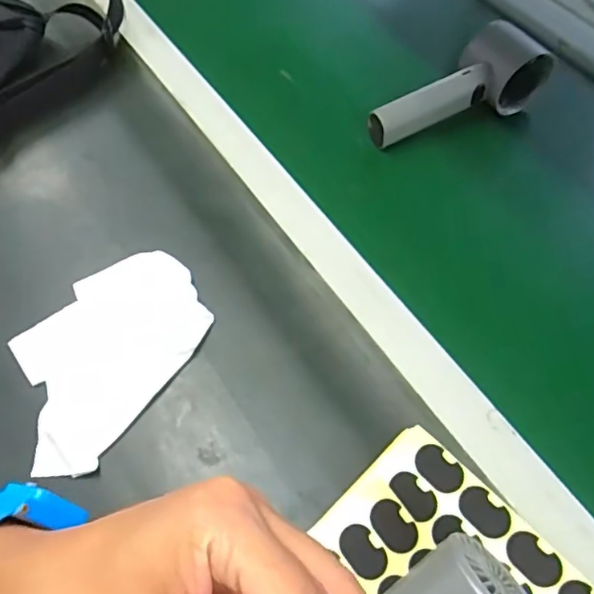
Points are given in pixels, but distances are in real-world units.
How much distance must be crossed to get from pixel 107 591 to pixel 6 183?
403 mm

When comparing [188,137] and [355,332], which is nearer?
[355,332]

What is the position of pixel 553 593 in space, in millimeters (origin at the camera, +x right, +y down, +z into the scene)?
(132, 153, 292)

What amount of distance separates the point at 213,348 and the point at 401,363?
12.7 cm

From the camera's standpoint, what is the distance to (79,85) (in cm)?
50.7

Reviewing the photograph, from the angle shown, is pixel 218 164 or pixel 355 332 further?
pixel 218 164

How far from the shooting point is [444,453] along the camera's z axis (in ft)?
1.067

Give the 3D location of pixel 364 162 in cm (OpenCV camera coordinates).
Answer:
(5.9, -11.8, 49.6)

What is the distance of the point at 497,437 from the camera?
34.1 centimetres

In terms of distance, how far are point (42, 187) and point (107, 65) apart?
0.461ft

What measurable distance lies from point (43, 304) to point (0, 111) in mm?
193

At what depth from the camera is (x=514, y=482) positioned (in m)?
0.325

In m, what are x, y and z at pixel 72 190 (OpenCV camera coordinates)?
(-0.183, -0.087, 0.461)

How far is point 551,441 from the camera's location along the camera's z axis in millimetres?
457

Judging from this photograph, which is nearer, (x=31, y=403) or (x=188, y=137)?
(x=31, y=403)

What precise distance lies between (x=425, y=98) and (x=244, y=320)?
23.3 centimetres

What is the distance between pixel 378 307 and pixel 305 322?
5.1cm

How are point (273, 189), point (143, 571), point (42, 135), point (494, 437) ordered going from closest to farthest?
point (143, 571)
point (494, 437)
point (273, 189)
point (42, 135)

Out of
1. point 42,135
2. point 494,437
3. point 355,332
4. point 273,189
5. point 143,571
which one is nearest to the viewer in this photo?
point 143,571

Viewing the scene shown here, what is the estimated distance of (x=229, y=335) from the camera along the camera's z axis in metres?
0.390

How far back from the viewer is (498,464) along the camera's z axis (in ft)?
1.090

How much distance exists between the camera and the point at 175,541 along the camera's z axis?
166 millimetres

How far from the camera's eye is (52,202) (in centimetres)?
45.6
